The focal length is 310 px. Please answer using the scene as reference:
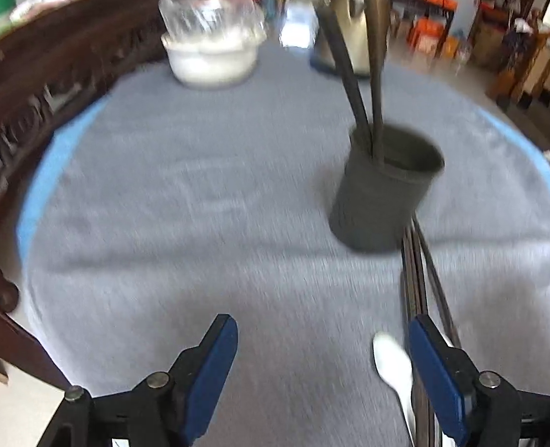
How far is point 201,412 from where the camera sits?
0.234ft

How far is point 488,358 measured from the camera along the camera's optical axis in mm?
198

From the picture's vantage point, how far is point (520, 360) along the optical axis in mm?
193

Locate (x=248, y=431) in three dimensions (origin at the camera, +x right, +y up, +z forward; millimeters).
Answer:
(-22, -134, 166)

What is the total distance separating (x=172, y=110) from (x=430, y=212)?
14.75 inches

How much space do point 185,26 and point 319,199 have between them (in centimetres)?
36.0

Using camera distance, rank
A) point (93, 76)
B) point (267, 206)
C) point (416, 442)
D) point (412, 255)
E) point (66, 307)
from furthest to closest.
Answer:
point (93, 76), point (267, 206), point (412, 255), point (66, 307), point (416, 442)

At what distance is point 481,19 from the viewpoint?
313.2cm

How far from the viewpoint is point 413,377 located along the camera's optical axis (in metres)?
0.186

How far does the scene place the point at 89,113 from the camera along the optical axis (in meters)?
0.408

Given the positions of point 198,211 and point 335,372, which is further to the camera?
point 198,211

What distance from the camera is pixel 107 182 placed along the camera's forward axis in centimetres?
30.9

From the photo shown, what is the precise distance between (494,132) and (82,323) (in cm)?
71.3

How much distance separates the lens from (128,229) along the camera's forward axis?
0.267 m

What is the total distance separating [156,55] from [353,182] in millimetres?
752

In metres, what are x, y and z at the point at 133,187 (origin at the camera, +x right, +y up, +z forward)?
(-0.154, 0.040, 0.304)

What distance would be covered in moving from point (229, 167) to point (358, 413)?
0.884 feet

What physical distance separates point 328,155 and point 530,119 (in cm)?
294.9

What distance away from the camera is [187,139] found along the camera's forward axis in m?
0.366

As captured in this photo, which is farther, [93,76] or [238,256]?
[93,76]

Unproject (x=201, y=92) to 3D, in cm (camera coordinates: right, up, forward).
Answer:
(-12.5, 21.1, 45.7)

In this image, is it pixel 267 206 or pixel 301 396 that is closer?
pixel 301 396

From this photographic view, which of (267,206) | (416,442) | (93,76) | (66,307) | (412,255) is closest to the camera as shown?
(416,442)
